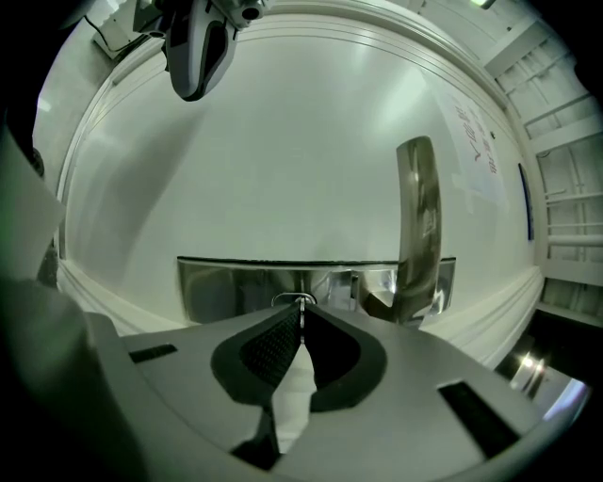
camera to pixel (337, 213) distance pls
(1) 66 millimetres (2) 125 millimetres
(2) 125 millimetres
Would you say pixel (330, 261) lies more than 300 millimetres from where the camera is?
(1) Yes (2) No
(2) No
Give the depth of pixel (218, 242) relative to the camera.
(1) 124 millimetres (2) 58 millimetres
(1) 124 millimetres
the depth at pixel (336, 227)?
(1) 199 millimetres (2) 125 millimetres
(2) 125 millimetres
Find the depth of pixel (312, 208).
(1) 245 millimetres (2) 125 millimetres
(2) 125 millimetres
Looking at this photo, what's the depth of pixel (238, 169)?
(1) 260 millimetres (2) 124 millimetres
(2) 124 millimetres
